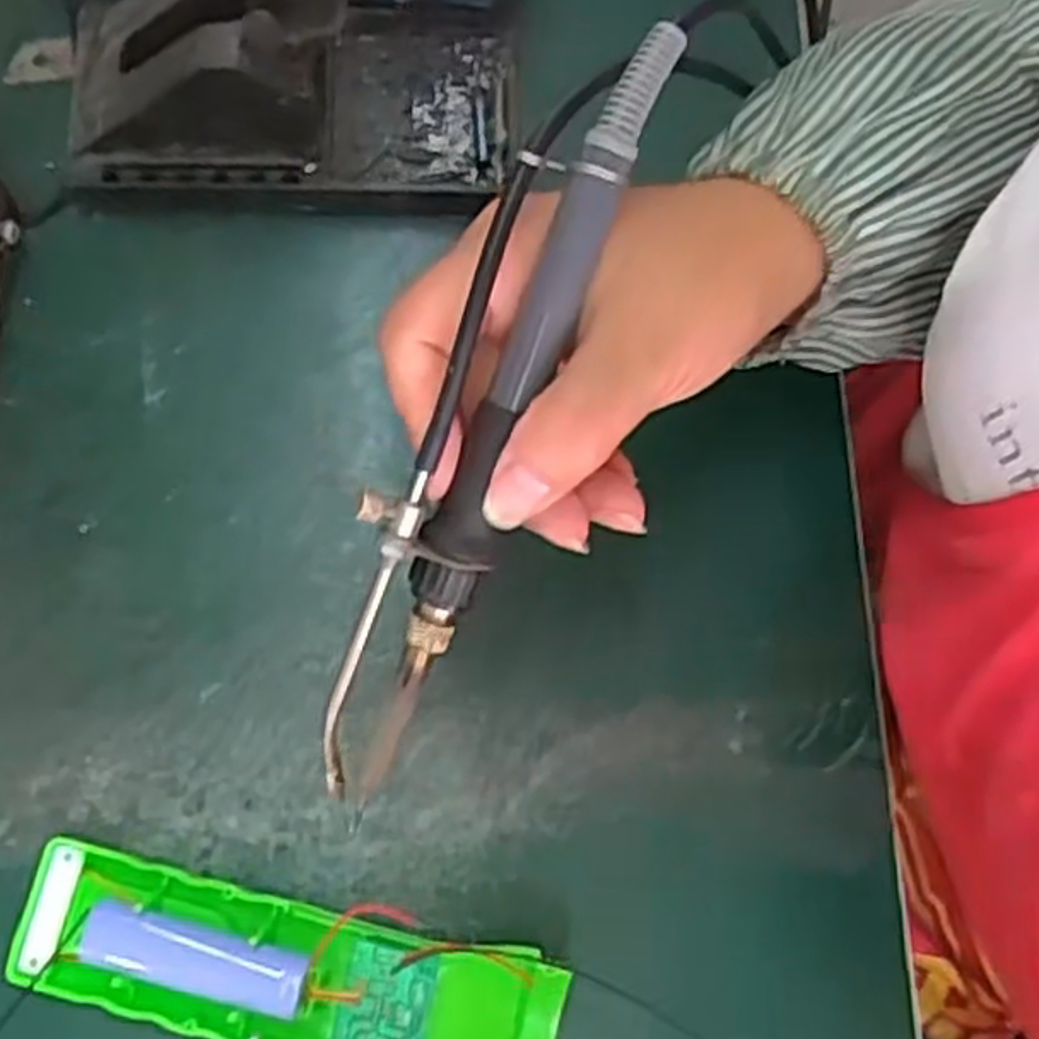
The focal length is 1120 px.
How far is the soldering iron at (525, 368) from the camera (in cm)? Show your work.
Edge pixels: (653, 26), (357, 798)
Real size across the line of sight ≈ 20.1 cm
Size in pixels = √((653 - 357)² + (798 - 26)²) = 827 px
Depth = focal length × real size / size in pixels = 1120 × 20.1 / 827 = 27.2 cm
